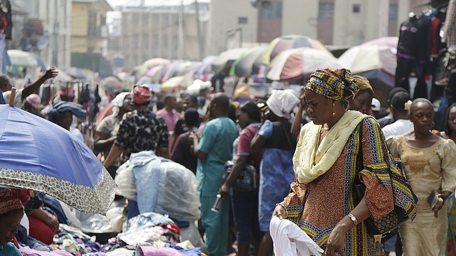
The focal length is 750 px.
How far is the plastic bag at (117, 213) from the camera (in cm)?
821.9
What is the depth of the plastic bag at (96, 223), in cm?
761.3
